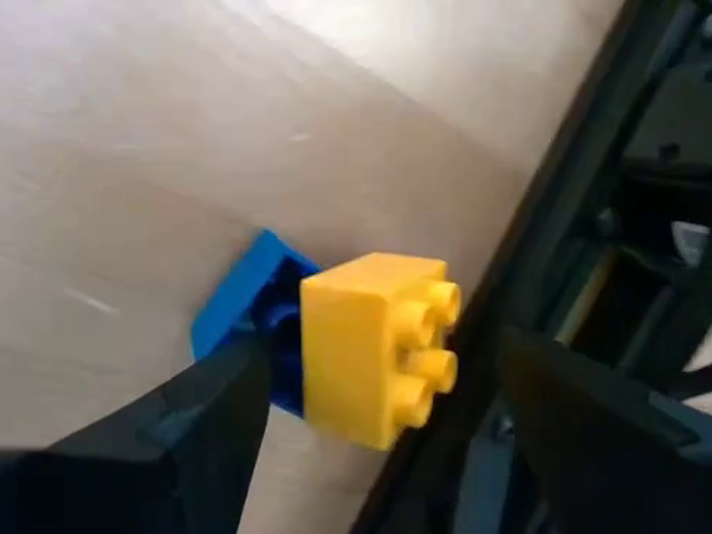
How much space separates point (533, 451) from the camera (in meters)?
0.097

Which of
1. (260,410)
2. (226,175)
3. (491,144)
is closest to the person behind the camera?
(260,410)

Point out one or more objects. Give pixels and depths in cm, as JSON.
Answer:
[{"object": "yellow block", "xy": [378, 344], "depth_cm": 8.8}]

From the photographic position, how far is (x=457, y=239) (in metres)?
0.144

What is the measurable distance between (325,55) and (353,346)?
69mm

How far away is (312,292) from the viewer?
0.296ft

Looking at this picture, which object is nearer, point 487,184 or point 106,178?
point 106,178

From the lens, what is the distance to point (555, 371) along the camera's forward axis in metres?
0.086

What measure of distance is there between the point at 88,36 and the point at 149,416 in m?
0.077

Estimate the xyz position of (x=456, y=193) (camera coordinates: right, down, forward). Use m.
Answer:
(0.029, -0.021, 0.139)

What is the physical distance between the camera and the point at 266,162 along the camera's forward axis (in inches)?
4.54

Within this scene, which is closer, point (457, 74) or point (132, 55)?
point (132, 55)

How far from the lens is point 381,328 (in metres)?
0.087

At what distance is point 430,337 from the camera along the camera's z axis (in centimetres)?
9.5

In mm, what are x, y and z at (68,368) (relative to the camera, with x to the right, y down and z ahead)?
(-68, 24, 112)

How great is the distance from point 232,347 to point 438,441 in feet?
0.290

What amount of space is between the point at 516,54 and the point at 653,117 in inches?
1.54

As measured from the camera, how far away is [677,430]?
0.061 m
